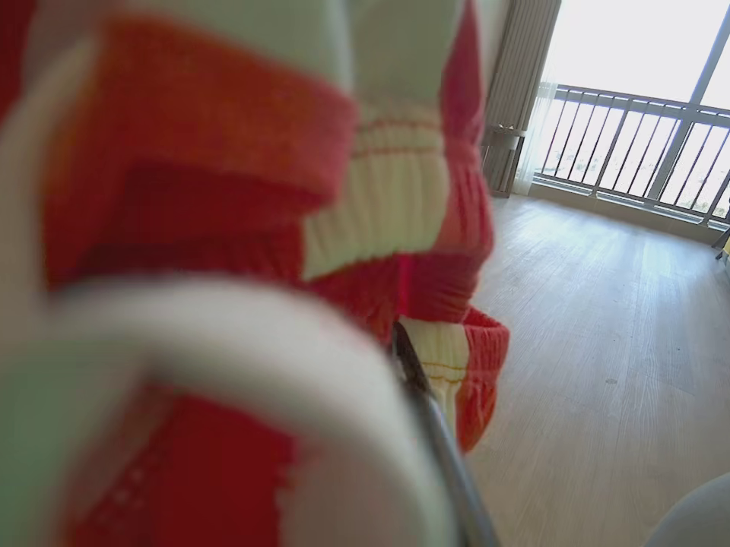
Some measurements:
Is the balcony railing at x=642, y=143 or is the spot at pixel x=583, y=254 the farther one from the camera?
The balcony railing at x=642, y=143.
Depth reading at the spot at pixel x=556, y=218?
Around 272 cm.
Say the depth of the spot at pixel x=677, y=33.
Around 274 cm.
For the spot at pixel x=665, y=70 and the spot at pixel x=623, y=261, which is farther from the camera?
The spot at pixel x=665, y=70.
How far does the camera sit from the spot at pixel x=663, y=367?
Around 112 cm.
